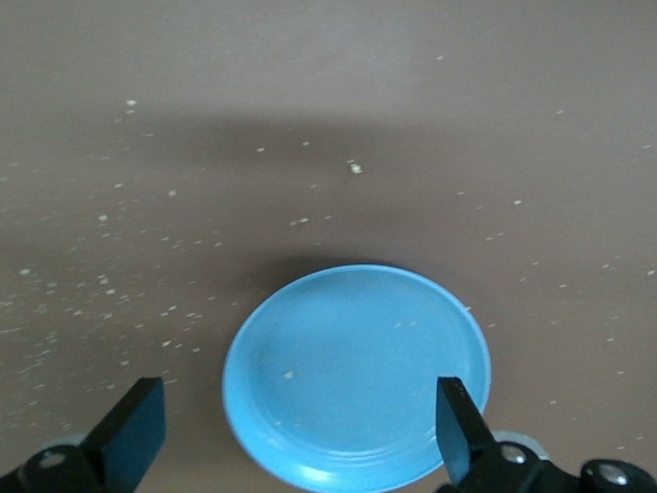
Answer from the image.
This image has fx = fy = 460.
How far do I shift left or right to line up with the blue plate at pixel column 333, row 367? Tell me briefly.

1.2 cm right.

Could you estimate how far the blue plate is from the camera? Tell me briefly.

Approximately 35.6 cm.

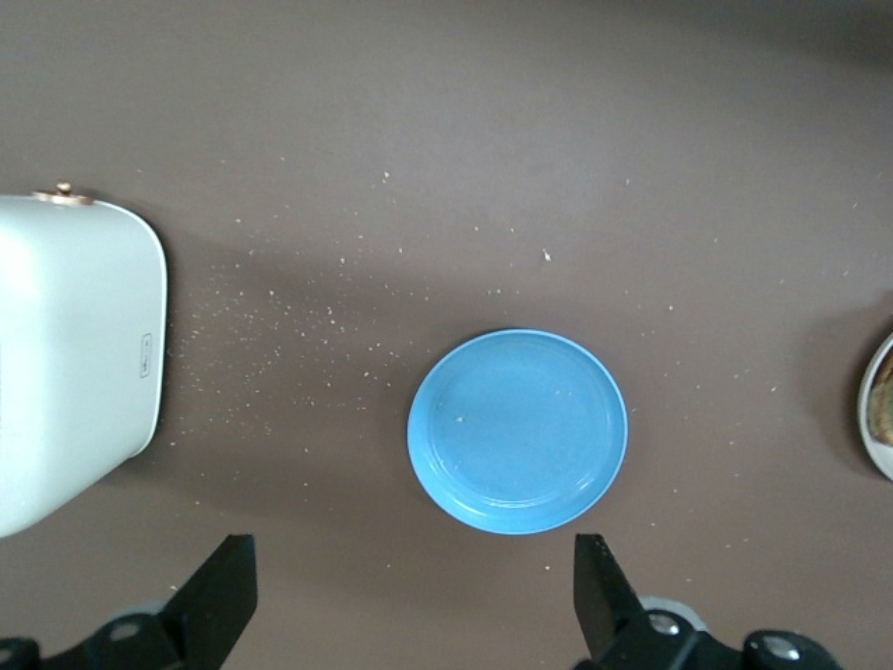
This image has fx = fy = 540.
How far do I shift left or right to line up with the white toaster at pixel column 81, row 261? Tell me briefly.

23.8 cm left.

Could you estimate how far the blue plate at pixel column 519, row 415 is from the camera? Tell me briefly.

Approximately 50.1 cm.

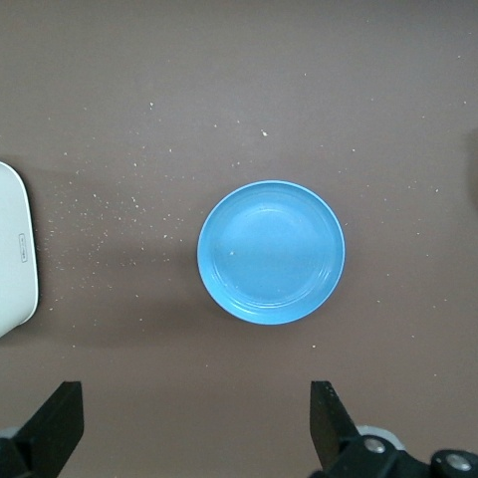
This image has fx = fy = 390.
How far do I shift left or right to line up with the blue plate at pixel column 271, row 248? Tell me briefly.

7.7 cm right.

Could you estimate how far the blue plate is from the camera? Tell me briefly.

Approximately 53.5 cm.

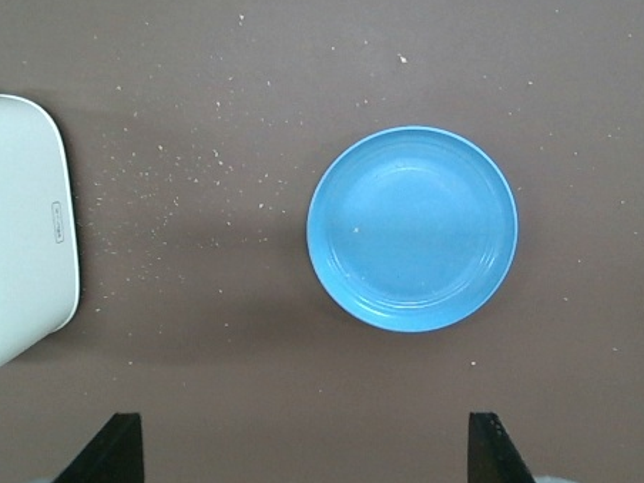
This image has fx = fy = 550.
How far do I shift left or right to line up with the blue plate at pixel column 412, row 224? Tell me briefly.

7.7 cm right.

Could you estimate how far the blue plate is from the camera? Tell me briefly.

Approximately 53.7 cm.

